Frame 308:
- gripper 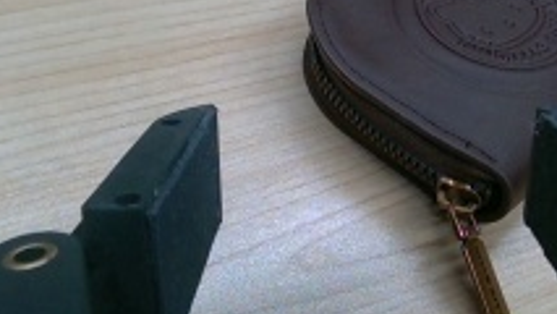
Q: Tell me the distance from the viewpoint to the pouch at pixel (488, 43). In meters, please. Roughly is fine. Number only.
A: 0.15
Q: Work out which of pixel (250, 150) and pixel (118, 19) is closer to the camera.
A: pixel (250, 150)
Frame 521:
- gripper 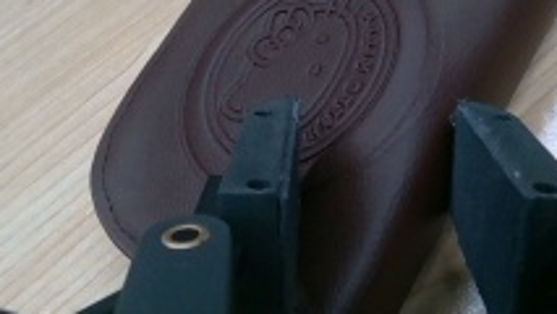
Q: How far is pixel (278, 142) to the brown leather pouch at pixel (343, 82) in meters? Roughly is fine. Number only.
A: 0.04
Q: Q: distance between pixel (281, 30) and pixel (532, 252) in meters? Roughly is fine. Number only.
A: 0.08
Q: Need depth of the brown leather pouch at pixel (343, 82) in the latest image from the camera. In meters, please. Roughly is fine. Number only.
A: 0.12
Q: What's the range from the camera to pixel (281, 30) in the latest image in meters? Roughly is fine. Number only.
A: 0.13
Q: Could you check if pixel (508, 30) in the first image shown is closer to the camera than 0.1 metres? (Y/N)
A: N
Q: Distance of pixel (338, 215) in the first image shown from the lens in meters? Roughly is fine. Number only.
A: 0.15
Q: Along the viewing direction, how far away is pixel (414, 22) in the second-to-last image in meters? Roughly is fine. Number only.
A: 0.16
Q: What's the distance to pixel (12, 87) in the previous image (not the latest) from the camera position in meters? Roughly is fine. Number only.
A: 0.16
